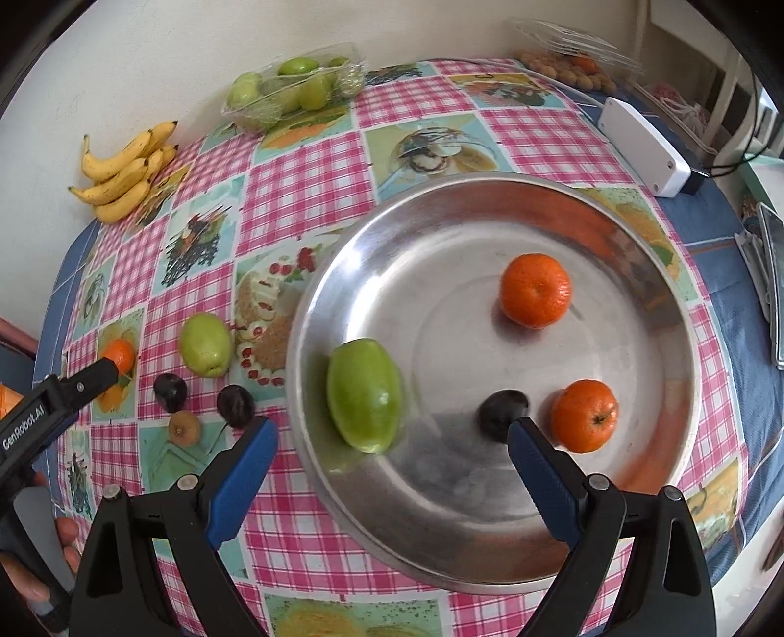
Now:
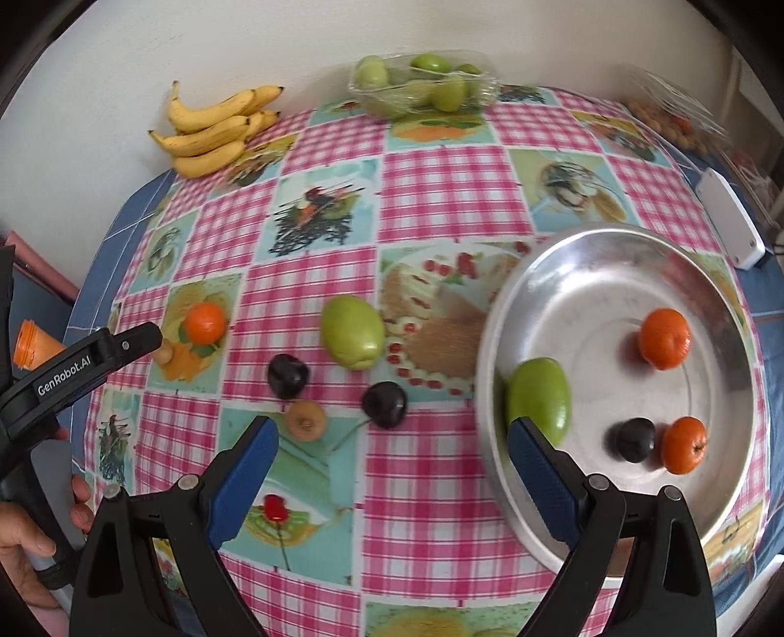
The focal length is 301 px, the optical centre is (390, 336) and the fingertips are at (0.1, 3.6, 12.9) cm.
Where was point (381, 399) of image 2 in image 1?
[232, 402]
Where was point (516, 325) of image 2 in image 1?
[337, 310]
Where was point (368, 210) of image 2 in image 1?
[232, 227]
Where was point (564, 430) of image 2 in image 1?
[390, 416]
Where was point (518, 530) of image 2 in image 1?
[346, 525]
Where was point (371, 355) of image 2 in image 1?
[217, 363]
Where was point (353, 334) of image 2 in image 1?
[195, 347]
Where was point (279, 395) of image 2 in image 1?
[167, 410]
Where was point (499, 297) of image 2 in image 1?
[309, 285]
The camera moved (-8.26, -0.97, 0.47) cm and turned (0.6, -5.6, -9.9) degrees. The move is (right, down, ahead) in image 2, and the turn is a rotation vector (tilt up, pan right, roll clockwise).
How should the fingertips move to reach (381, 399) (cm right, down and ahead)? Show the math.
In image 1: (232, 402)
Lens distortion: too large to triangulate
Depth by eye ≈ 16.2 cm
Right of the camera = (x − centre x) × depth / focal length = (381 − 390) × 16.2 / 301 = -0.5 cm
Down from the camera = (y − centre y) × depth / focal length = (399 − 336) × 16.2 / 301 = 3.4 cm
From the fingertips = (right, down, depth) − fingertips = (-0.5, 3.4, 16.2) − (0.1, 3.6, 12.9) = (-0.6, -0.2, 3.3) cm
Between the fingers? no
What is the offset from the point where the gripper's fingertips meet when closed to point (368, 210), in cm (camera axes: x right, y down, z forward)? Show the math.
In image 1: (232, 227)
Lens distortion: too large to triangulate
Depth by eye ≈ 24.2 cm
Right of the camera ≈ -1.9 cm
Down from the camera ≈ -10.9 cm
From the fingertips = (right, down, depth) − fingertips = (-1.9, -10.9, 24.2) − (0.1, 3.6, 12.9) = (-2.0, -14.5, 11.3) cm
Between the fingers? no
